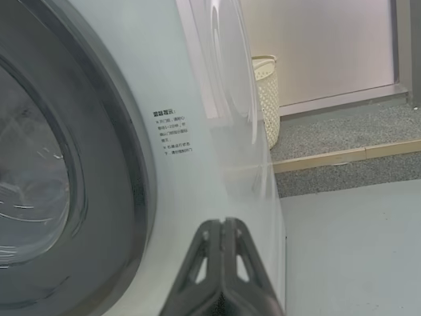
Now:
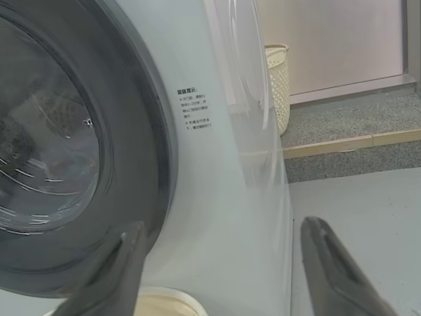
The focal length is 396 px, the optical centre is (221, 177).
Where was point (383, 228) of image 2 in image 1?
[380, 245]
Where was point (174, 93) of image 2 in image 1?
[149, 115]
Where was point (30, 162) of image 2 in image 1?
[2, 186]
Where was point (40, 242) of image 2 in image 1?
[9, 276]
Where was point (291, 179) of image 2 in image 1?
[282, 194]
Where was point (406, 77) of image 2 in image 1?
[397, 86]
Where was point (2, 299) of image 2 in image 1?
out of view
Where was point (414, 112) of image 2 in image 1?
[407, 123]
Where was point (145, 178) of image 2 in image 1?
[120, 208]
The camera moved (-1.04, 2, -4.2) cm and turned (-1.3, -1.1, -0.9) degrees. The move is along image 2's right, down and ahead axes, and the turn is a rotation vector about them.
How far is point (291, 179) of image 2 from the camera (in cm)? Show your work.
In image 1: (282, 194)
Lens distortion: small
With the camera's turn undone = (282, 194) rotated by (1.3, 1.1, 0.9) degrees = (290, 186)
Disparity in y = 186 - 179 = 7 px, too small to triangulate
Depth by eye ≈ 117.3 cm
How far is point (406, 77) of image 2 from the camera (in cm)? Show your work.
In image 1: (397, 86)
Lens distortion: small
With the camera's turn undone = (397, 86) rotated by (1.3, 1.1, 0.9) degrees = (409, 79)
Disparity in x = 409 - 406 = 3 px, too small to triangulate
Depth by eye ≈ 129.3 cm
